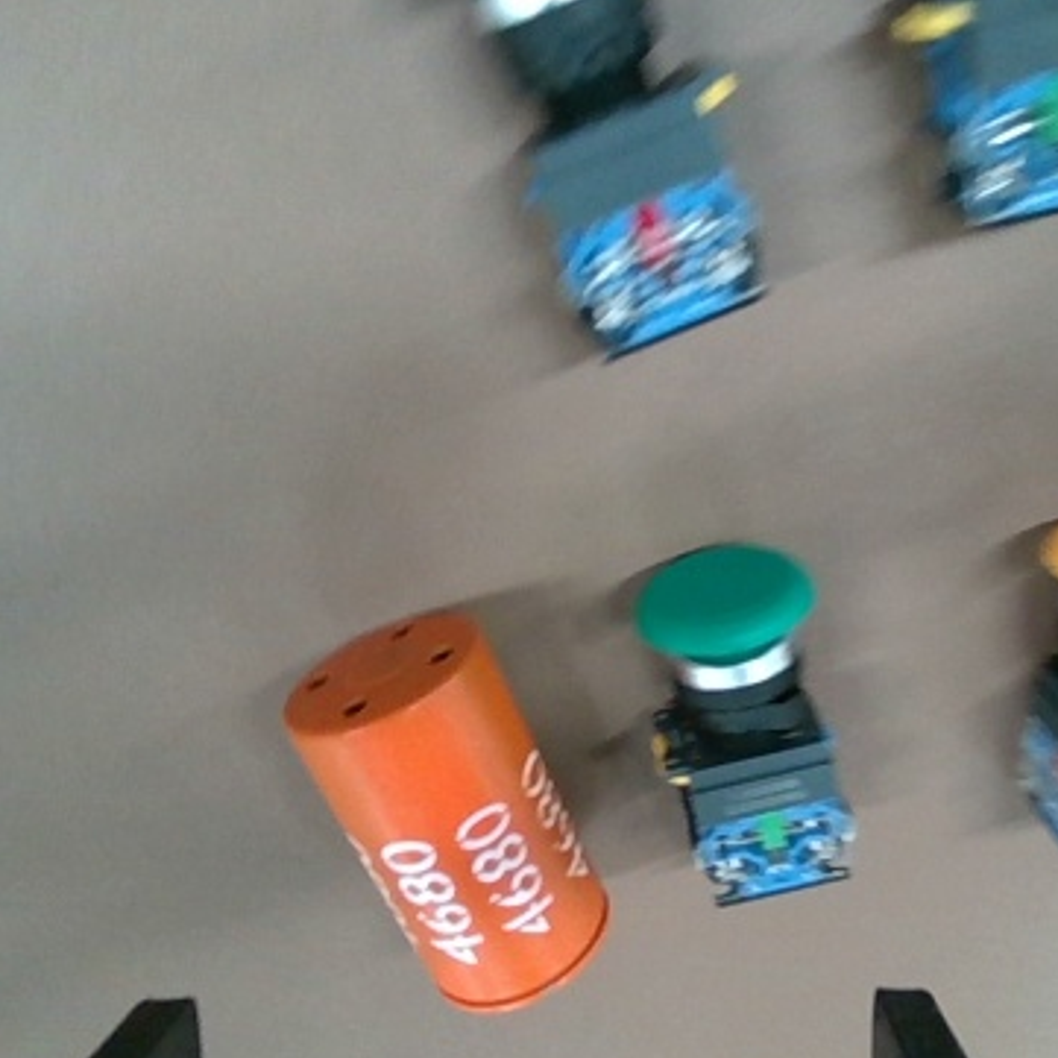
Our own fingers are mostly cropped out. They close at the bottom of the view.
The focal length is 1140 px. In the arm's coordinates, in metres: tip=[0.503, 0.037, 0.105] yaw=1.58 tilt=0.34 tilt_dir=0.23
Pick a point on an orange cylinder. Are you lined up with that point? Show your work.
Orange cylinder: at (408, 731)
Spot straight below the gripper: (532, 660)
Gap right in the picture ≈ -0.024 m
Gap up in the picture ≈ 0.007 m (as if seen from straight overhead; perspective puts the point's pixel below the landing spot)
Picture right, in the arm's axes = (cos(yaw), sin(yaw)) = (cos(1.58), sin(1.58)) = (-0.009, 1.000)
Picture up, in the arm's axes = (-sin(yaw), cos(yaw)) = (-1.000, -0.009)
Move = gap right × picture right + gap up × picture up = -0.024 × (-0.009, 1.000) + 0.007 × (-1.000, -0.009) = (-0.007, -0.024) m
New position = tip + move = (0.503, 0.037) + (-0.007, -0.024) = (0.496, 0.013) m
Distance to move = √((-0.007)² + (-0.024)²) = 0.025 m
Lined up (within 0.02 m)? 0.025 ≥ 0.02, so no
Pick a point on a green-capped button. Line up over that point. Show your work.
Green-capped button: at (719, 605)
Spot straight below the gripper: (532, 660)
Gap right in the picture ≈ 0.040 m
Gap up in the picture ≈ 0.023 m
Picture right, in the arm's axes = (cos(yaw), sin(yaw)) = (cos(1.58), sin(1.58)) = (-0.009, 1.000)
Picture up, in the arm's axes = (-sin(yaw), cos(yaw)) = (-1.000, -0.009)
Move = gap right × picture right + gap up × picture up = 0.040 × (-0.009, 1.000) + 0.023 × (-1.000, -0.009) = (-0.023, 0.040) m
New position = tip + move = (0.503, 0.037) + (-0.023, 0.040) = (0.480, 0.077) m
Distance to move = √((-0.023)² + 0.040²) = 0.046 m
Already lined up (within 0.02 m)? 0.046 ≥ 0.02, so no
